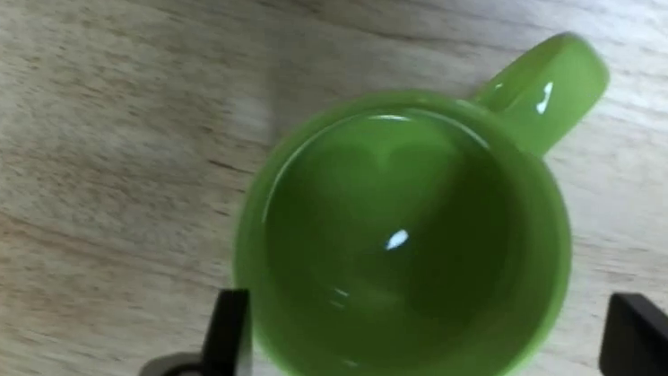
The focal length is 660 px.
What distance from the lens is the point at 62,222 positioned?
10.45 inches

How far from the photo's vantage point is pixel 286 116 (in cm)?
25.8

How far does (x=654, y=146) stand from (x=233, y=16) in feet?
0.548

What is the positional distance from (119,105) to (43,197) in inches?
1.98

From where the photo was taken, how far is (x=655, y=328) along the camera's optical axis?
138 millimetres

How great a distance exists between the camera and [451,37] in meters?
0.253

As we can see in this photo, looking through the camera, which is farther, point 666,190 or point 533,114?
point 666,190

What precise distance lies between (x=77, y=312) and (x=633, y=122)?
23.4cm

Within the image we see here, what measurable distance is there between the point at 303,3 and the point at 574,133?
114mm

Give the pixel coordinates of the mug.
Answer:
(402, 251)

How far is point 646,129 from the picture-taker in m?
0.256

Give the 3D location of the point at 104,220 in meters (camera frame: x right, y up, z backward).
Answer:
(-0.094, -0.013, -0.265)

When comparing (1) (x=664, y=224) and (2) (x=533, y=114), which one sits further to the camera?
(1) (x=664, y=224)

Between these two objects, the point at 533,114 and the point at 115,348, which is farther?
the point at 115,348

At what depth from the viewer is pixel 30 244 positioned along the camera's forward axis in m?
0.267

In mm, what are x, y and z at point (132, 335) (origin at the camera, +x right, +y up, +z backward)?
(-85, -62, -271)

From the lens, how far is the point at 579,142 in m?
0.257

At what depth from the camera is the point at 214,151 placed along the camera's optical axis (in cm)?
26.0
